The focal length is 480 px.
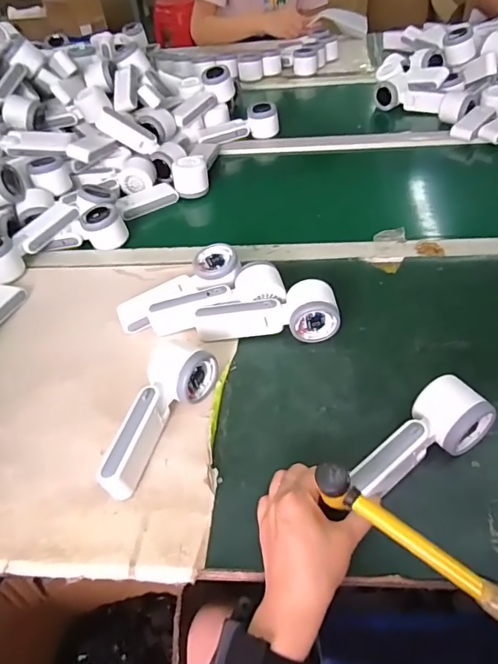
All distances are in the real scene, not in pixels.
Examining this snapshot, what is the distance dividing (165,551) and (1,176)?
599mm

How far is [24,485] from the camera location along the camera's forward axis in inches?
19.27

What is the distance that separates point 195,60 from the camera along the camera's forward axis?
1189mm

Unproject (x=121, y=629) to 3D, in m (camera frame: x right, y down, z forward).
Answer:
(-0.225, 0.528, 0.883)

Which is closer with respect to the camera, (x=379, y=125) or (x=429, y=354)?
(x=429, y=354)

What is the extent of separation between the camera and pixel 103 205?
74.5 centimetres

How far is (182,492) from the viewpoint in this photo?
45.6 cm

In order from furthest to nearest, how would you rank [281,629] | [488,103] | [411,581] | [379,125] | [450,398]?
[379,125], [488,103], [450,398], [411,581], [281,629]

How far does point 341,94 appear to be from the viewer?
4.313 feet

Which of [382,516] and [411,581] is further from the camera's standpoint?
[411,581]

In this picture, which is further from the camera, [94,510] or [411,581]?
[94,510]

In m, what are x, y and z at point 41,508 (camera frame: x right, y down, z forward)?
(-0.195, 0.166, 0.468)

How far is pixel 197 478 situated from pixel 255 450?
6.2 cm

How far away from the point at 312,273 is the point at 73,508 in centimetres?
38.9

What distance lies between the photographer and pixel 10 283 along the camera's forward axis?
69.5cm

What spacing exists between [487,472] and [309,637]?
0.221 m

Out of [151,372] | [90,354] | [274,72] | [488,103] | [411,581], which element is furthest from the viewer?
[274,72]

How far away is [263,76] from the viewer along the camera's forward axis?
1163mm

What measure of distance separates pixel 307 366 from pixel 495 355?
207mm

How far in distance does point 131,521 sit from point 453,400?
314 millimetres

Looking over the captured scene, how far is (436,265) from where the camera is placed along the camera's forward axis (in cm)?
62.8

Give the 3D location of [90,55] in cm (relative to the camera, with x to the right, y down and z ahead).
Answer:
(-33.4, -58.4, 100.8)

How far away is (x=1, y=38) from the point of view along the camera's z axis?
91.0cm
